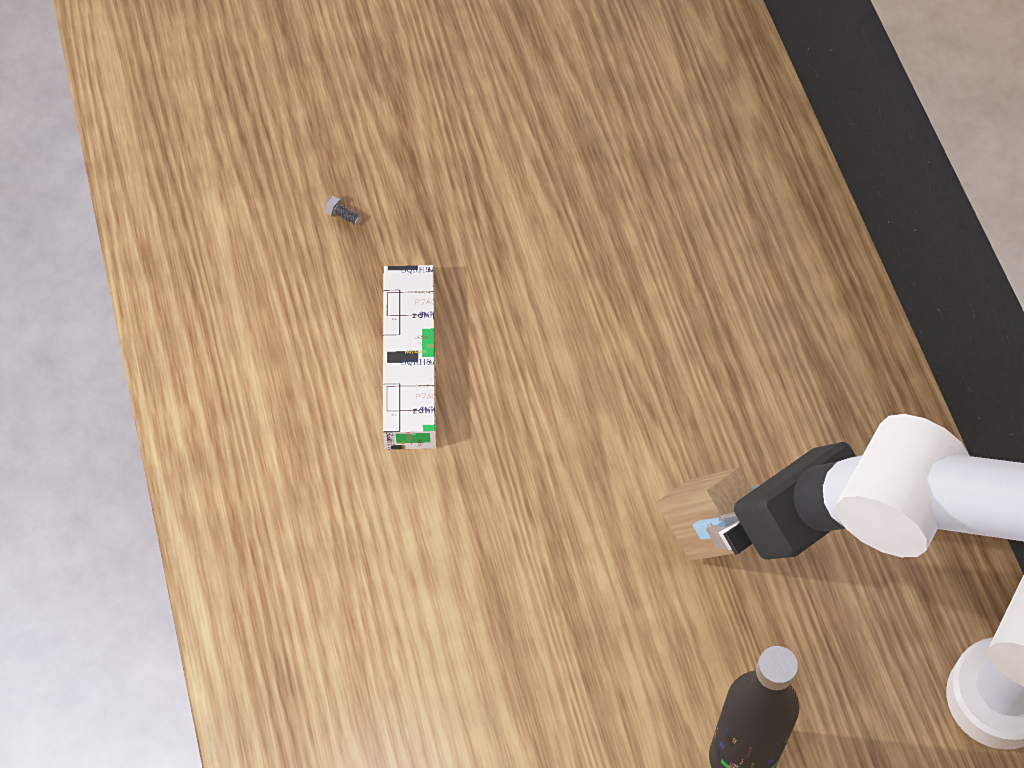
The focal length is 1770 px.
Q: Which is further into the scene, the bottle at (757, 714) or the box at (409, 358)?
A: the box
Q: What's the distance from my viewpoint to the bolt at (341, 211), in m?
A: 1.84 meters
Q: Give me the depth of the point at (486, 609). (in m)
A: 1.64 meters
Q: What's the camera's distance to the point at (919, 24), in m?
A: 2.78 meters
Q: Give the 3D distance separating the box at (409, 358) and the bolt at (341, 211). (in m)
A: 0.21 meters
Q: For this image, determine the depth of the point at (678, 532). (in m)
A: 1.64 meters
